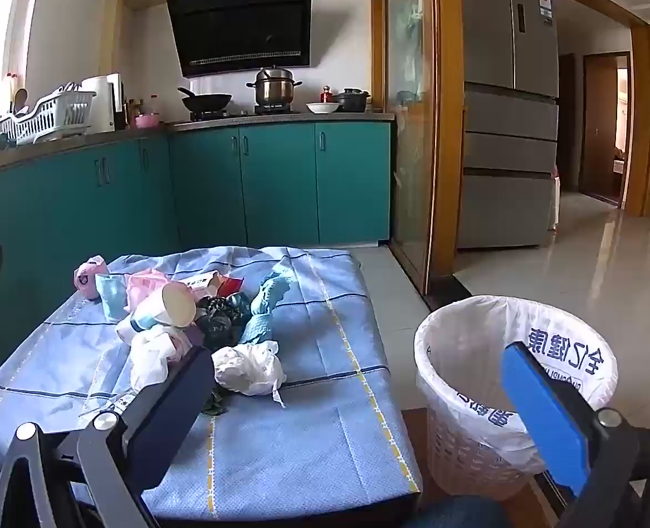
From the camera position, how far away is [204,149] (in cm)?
178.3

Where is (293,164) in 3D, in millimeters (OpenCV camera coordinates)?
(-180, -553, 1852)

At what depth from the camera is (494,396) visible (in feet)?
1.726

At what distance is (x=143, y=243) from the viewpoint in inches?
58.44

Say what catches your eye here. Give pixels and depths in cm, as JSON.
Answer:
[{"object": "lined waste basket", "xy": [476, 423], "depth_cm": 30.5}]

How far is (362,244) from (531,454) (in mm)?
1810

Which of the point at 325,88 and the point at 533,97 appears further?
the point at 325,88

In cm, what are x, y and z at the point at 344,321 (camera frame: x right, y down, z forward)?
(2.6, 7.7, 46.0)

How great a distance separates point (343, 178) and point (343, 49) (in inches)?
40.63

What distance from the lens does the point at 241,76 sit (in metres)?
2.069

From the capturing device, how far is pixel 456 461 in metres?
0.401

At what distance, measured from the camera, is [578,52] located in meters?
3.071

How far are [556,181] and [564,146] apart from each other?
102.89 inches

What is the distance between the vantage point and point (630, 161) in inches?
107.77

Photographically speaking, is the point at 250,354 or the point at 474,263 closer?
the point at 250,354

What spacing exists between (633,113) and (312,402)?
4.642 metres

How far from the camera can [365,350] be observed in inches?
15.64

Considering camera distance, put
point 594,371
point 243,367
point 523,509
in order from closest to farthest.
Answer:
point 243,367, point 594,371, point 523,509
